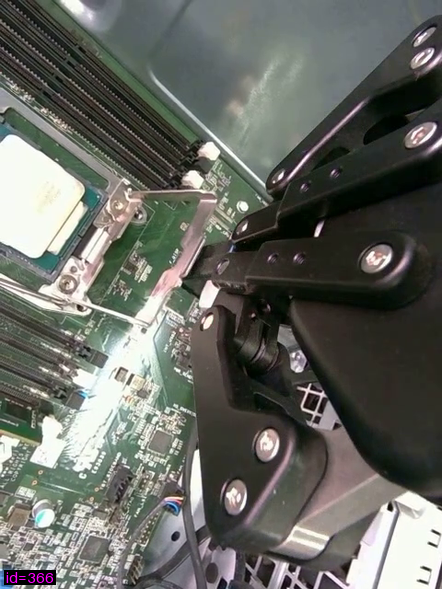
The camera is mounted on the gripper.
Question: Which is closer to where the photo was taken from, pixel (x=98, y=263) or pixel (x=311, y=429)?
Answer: pixel (x=311, y=429)

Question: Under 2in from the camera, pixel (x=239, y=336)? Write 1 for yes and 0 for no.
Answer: 0

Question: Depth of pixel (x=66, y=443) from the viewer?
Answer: about 6.9in

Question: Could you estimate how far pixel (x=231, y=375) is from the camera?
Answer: about 3.7in

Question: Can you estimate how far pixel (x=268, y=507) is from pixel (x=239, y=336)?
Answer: about 2.1in

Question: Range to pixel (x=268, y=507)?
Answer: about 2.5in

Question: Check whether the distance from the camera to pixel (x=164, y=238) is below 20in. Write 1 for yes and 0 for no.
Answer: 1

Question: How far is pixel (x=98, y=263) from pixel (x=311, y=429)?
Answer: about 5.5in

